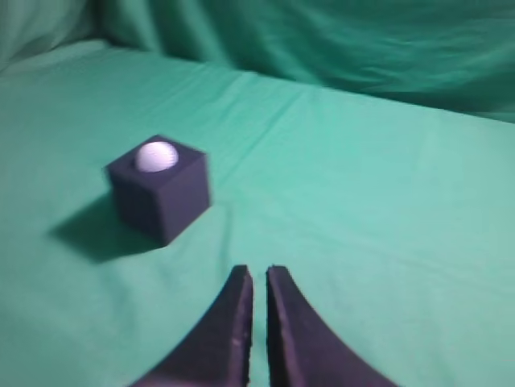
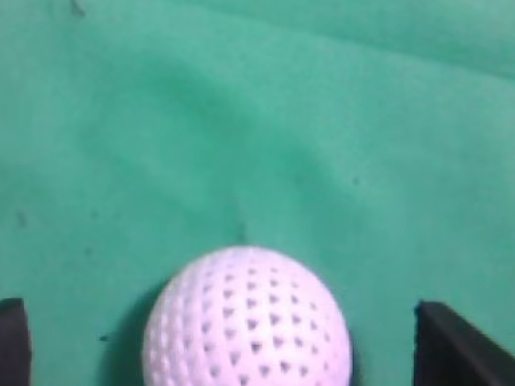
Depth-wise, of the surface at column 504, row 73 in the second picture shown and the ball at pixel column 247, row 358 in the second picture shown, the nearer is the ball at pixel column 247, row 358 in the second picture shown.
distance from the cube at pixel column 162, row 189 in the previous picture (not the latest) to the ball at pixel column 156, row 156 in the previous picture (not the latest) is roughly 4 cm
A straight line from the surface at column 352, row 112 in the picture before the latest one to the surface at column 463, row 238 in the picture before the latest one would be 30 cm long.
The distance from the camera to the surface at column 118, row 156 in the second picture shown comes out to 15 cm.
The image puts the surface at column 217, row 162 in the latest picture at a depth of 15 cm.
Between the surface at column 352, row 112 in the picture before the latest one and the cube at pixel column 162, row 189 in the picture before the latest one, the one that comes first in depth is the cube at pixel column 162, row 189 in the picture before the latest one.
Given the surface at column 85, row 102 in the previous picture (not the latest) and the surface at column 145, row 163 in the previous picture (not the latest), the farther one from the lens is the surface at column 85, row 102 in the previous picture (not the latest).
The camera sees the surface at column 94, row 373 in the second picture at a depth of 15 cm.
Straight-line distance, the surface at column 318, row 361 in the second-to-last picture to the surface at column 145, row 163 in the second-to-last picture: 37 cm.
